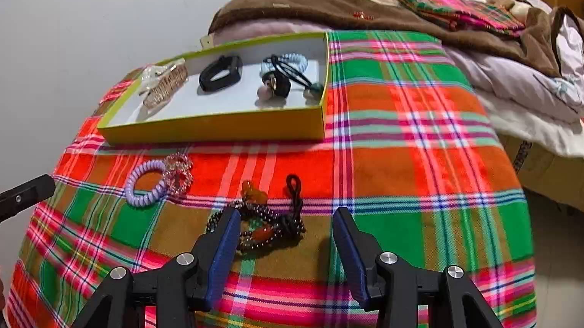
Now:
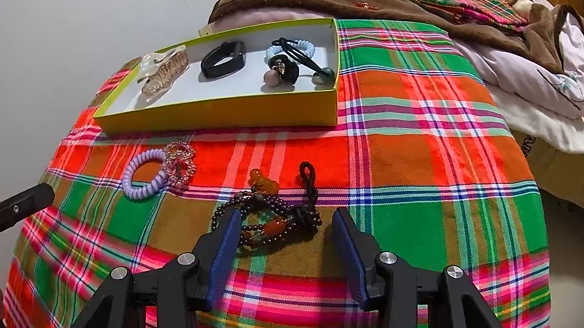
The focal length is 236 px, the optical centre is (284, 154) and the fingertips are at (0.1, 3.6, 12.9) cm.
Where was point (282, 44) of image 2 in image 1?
[273, 61]
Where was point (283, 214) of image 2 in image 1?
[270, 222]
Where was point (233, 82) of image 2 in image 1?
[230, 96]
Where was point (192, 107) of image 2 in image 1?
[190, 121]
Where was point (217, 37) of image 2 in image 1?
[215, 50]
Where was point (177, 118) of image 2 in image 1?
[176, 131]
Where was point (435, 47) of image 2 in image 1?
[426, 57]
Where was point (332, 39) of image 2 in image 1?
[324, 52]
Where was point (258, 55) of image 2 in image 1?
[254, 69]
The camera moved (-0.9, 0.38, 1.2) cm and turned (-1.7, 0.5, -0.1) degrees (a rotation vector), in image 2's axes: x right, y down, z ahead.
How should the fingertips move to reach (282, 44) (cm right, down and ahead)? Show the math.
In image 1: (273, 61)
Lens distortion: small
Corrected for the turn = (273, 61) rotated by (1.7, -0.5, 0.1) degrees = (271, 53)
Disparity in x = 271 - 282 = -11 px
Pixels from centre = 271 - 284 = -13 px
Depth = (focal length * move right - pixels from centre * move ahead) / disparity = (236 * (-0.9) - (-13) * 1.2) / (-11) = (-212.4 - (-15.6)) / (-11) = -196.8 / (-11) = 17.9 cm
Right of the camera: about -0.2 cm
Down from the camera: about -9.1 cm
From the fingertips = (right, down, depth) - fingertips = (-0.2, -9.1, 17.9) - (0.1, 3.6, 12.9) = (-0.3, -12.7, 5.0) cm
Between the fingers? no
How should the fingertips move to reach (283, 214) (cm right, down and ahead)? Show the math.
In image 1: (270, 222)
Lens distortion: small
Corrected for the turn = (270, 222) rotated by (1.7, -0.5, 0.1) degrees = (268, 214)
Disparity in x = 268 - 283 = -15 px
Pixels from centre = 268 - 284 = -16 px
Depth = (focal length * move right - pixels from centre * move ahead) / disparity = (236 * (-0.9) - (-16) * 1.2) / (-15) = (-212.4 - (-19.2)) / (-15) = -193.2 / (-15) = 12.9 cm
Right of the camera = (x - centre x) * depth / focal length = (283 - 284) * 12.9 / 236 = -0.1 cm
Down from the camera = (y - centre y) * depth / focal length = (214 - 154) * 12.9 / 236 = 3.3 cm
From the fingertips = (right, down, depth) - fingertips = (-0.1, 3.3, 12.9) - (0.1, 3.6, 12.9) = (-0.2, -0.3, 0.0) cm
Between the fingers? yes
